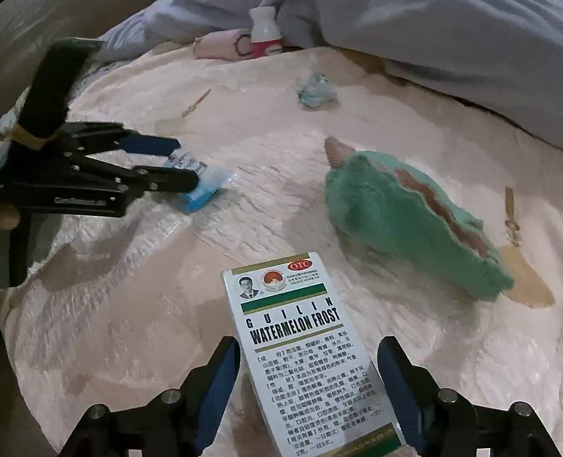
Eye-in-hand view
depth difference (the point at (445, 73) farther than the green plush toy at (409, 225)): 7 centimeters.
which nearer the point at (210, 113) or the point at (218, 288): The point at (218, 288).
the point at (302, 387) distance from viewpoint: 9 centimeters.
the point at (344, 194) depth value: 15 centimeters.
